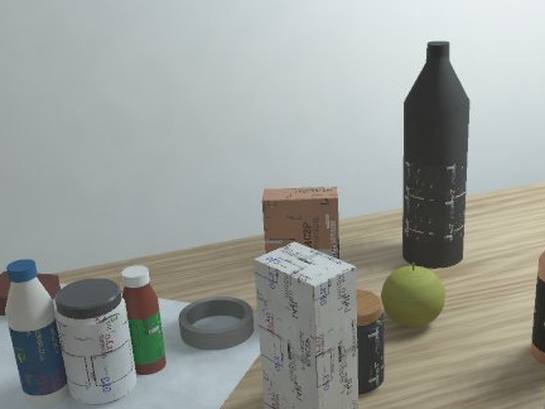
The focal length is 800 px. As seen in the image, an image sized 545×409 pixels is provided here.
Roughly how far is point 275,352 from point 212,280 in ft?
1.157

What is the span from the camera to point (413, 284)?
3.172ft

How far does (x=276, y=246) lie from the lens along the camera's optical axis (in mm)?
982

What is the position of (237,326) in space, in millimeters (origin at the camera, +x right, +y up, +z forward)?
(-43, -149, 978)

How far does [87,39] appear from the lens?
4.260 ft

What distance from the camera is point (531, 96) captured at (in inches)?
63.29

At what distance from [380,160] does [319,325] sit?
836 mm

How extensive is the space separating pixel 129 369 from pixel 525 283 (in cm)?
54.9

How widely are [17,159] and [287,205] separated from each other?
0.576 metres

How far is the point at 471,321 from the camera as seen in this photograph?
1.006 metres

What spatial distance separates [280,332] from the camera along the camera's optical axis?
795mm

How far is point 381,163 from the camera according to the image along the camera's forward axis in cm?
155.0

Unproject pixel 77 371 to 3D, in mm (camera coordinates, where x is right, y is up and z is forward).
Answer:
(-212, -181, 863)

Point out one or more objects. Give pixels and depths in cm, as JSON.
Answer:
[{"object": "jar", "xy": [95, 341], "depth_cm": 84.7}]

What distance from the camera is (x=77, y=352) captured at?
0.852 meters
